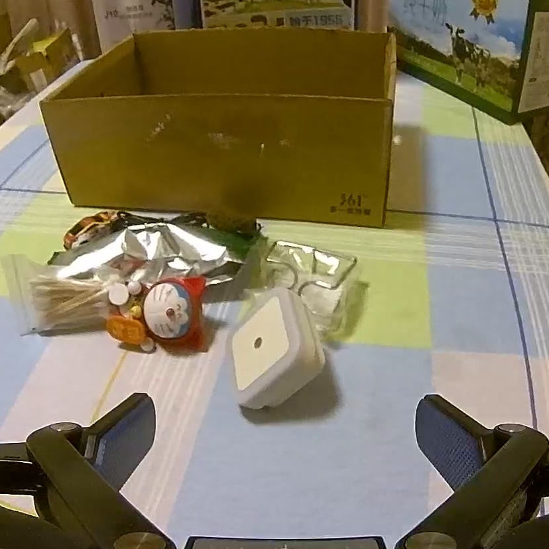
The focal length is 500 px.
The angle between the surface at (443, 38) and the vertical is 1 deg.
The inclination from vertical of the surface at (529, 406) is 90 deg.
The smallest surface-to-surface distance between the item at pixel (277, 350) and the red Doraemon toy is 33 millimeters.
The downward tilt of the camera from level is 43 deg.
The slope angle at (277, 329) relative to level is 42 deg.
